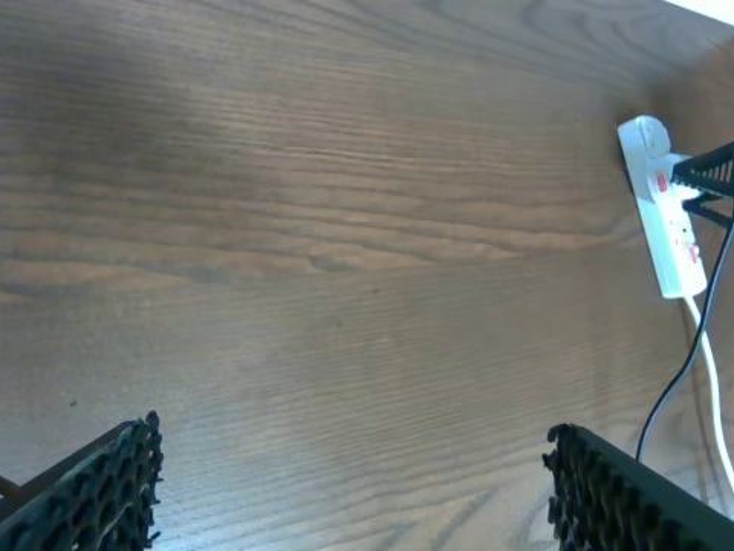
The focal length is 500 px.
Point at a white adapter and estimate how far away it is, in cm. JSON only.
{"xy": [661, 196], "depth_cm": 53.7}
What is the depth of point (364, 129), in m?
0.393
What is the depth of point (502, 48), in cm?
50.3
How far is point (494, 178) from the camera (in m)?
0.455
